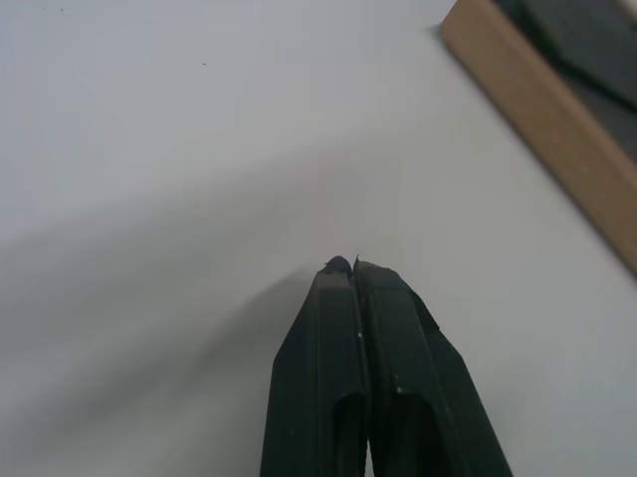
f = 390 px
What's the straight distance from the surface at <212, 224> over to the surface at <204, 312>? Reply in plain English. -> The distance is about 2.6 cm.
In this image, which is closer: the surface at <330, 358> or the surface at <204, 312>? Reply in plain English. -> The nearer one is the surface at <330, 358>.
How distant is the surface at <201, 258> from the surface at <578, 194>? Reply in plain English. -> My estimate is 15.4 cm.
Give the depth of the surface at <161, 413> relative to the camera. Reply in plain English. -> I'd estimate 8.8 cm.
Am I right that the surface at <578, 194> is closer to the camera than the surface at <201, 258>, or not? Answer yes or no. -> No.
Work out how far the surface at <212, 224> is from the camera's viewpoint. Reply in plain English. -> It's roughly 11.1 cm from the lens.
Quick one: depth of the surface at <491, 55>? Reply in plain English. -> Depth: 16.4 cm.
